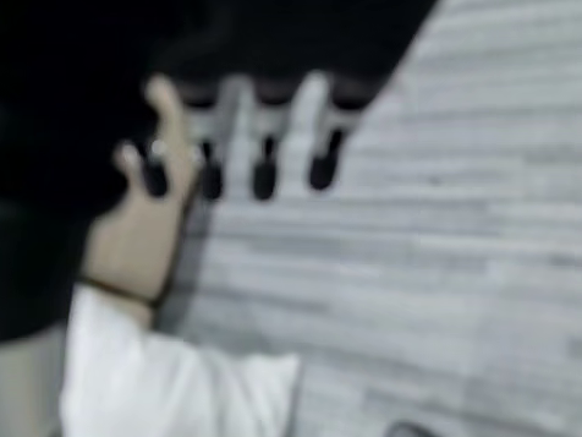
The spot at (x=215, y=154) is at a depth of 16.0 centimeters.
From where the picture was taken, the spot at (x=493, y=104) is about 71.3 centimeters away.
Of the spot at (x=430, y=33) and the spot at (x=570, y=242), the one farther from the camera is the spot at (x=430, y=33).
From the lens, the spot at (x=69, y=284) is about 6.9 centimeters away.
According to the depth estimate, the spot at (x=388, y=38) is 8.9 centimeters from the camera.
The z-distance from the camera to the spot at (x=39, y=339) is 6.8 centimeters.
